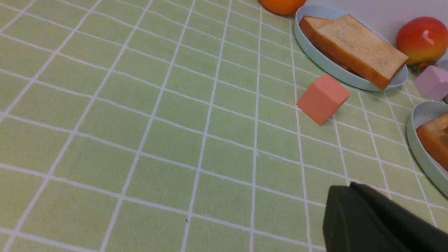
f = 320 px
true width of the salmon cube at (x=323, y=98): 4.7 cm
